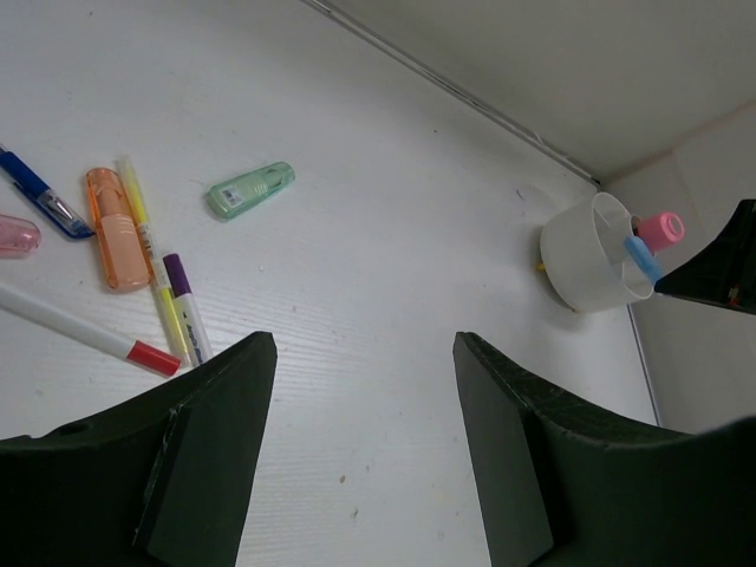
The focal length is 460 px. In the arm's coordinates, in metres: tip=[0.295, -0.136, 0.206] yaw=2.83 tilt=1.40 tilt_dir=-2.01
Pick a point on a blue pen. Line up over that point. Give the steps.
Blue pen: pixel (27, 182)
Where the gripper would land: (183, 429)
Offset right in the picture ≈ -0.119 m
Offset up in the picture ≈ 0.130 m
Picture right, in the arm's axes = (cos(yaw), sin(yaw)) = (cos(2.83), sin(2.83)) = (-0.952, 0.307)
Picture up, in the arm's axes = (-sin(yaw), cos(yaw)) = (-0.307, -0.952)
Move = offset right × picture right + offset up × picture up = -0.119 × (-0.952, 0.307) + 0.130 × (-0.307, -0.952) = (0.073, -0.160) m
New position = tip + move = (0.295, -0.136) + (0.073, -0.160) = (0.368, -0.296) m
Length of the move = √(0.073² + (-0.160)²) = 0.176 m
Lined up before moving (within 0.02 m)? 0.176 ≥ 0.02, so no
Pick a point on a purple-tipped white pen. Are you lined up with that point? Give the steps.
Purple-tipped white pen: pixel (177, 274)
Where the gripper would land: (183, 429)
Offset right in the picture ≈ -0.025 m
Offset up in the picture ≈ 0.098 m
Picture right, in the arm's axes = (cos(yaw), sin(yaw)) = (cos(2.83), sin(2.83)) = (-0.952, 0.307)
Picture up, in the arm's axes = (-sin(yaw), cos(yaw)) = (-0.307, -0.952)
Move = offset right × picture right + offset up × picture up = -0.025 × (-0.952, 0.307) + 0.098 × (-0.307, -0.952) = (-0.006, -0.101) m
New position = tip + move = (0.295, -0.136) + (-0.006, -0.101) = (0.289, -0.237) m
Length of the move = √((-0.006)² + (-0.101)²) = 0.101 m
Lined up (within 0.02 m)? 0.101 ≥ 0.02, so no
